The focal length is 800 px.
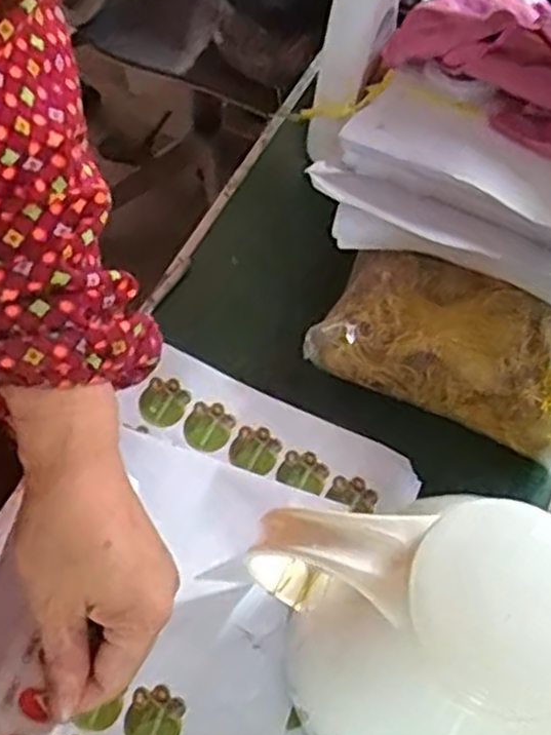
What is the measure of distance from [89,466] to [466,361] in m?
0.27

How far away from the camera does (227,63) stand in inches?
36.23

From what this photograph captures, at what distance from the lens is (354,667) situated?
407mm

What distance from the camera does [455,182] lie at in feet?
1.61

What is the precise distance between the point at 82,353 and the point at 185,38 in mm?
720

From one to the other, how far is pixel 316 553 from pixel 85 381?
0.13 metres

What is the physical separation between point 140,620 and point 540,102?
389 mm

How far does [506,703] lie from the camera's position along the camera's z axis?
1.022 ft

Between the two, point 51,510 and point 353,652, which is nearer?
point 51,510

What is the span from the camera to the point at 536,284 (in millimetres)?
520

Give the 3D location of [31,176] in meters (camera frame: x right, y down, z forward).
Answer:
(-0.105, -0.082, 0.339)

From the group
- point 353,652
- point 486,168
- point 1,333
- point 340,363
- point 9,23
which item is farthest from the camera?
point 340,363

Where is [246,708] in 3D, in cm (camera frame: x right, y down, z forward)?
(-1.8, 20.5, 48.6)

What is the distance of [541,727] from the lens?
32.0 cm

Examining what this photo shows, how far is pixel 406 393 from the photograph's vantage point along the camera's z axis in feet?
1.82

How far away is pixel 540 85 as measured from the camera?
19.79 inches

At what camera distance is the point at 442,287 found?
530 millimetres

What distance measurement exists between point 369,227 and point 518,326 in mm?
115

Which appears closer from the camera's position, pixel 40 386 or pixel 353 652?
pixel 40 386

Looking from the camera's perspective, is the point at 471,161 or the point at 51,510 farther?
the point at 471,161

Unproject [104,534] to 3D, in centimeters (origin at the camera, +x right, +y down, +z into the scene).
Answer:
(-7.7, 7.4, 35.7)

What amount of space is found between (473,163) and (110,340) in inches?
10.39

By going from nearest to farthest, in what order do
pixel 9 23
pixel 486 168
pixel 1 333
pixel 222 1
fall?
pixel 9 23 < pixel 1 333 < pixel 486 168 < pixel 222 1
